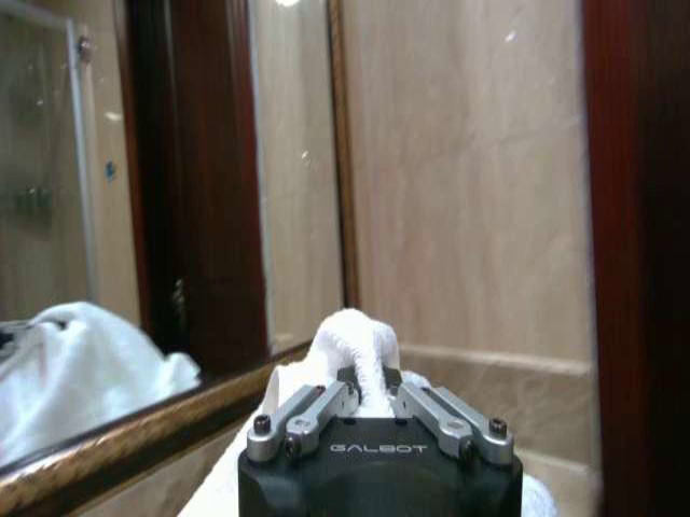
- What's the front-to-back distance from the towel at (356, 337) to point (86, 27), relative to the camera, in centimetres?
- Around 133.4 centimetres.
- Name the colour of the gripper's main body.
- Black
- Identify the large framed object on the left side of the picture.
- It is a mirror reflecting part of the room.
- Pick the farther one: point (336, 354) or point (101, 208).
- Point (101, 208).
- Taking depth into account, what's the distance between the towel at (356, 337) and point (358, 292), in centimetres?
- Around 44.7 centimetres.
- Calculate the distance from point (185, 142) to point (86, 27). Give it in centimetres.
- Around 76.8 centimetres.
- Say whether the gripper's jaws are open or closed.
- Closed on the cloth
